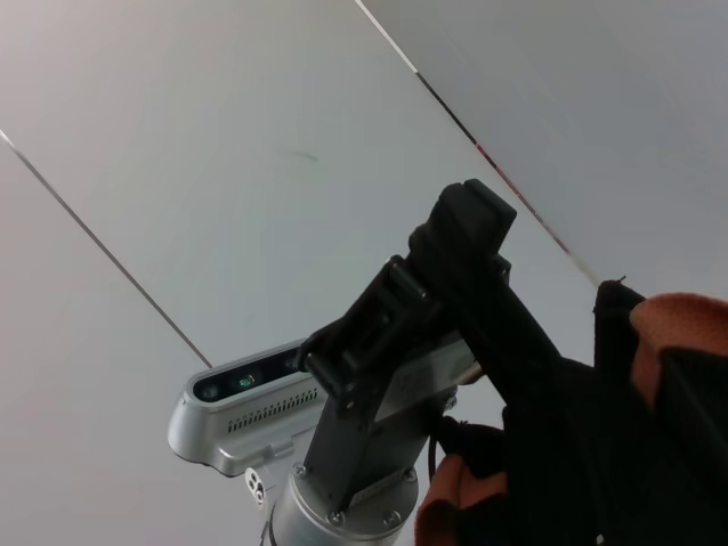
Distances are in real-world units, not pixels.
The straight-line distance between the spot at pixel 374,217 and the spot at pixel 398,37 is 21 cm.
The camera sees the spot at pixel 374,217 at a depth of 80 cm.
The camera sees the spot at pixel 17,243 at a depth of 75 cm.
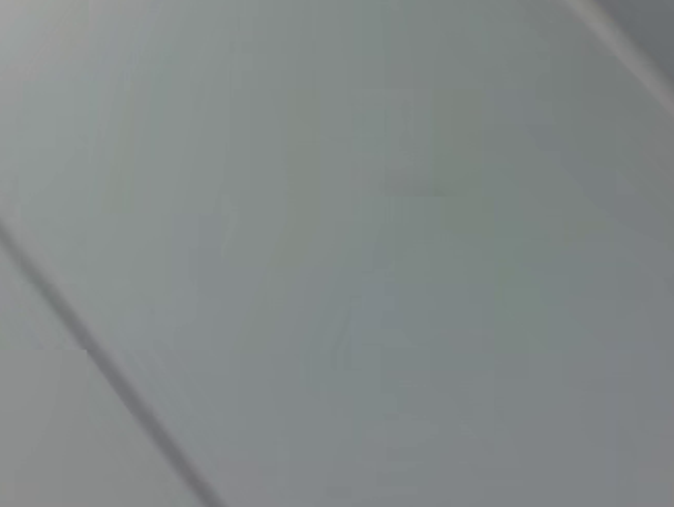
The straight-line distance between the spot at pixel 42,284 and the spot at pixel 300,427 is 19 cm.
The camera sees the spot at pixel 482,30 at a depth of 86 cm.
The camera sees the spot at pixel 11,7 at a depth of 86 cm.
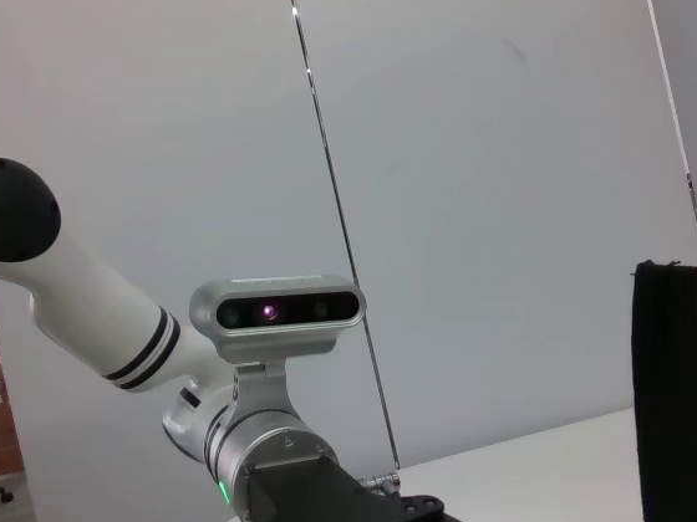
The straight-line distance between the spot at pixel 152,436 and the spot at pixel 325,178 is 34 cm.
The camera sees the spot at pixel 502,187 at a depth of 85 cm.
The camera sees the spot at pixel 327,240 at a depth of 84 cm.
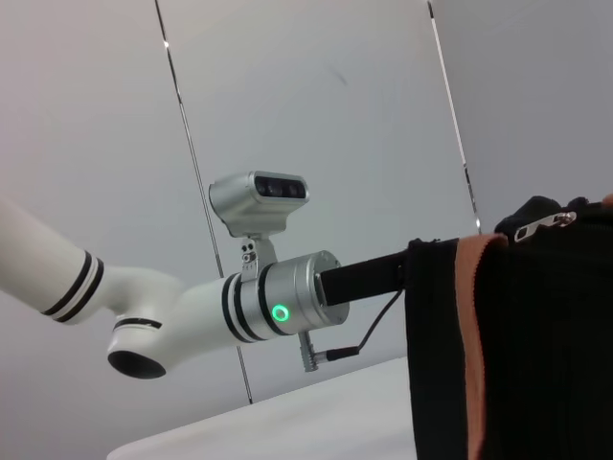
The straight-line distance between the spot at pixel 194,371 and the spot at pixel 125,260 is 18 cm.
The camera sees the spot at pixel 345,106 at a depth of 86 cm.
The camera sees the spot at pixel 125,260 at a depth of 79 cm.
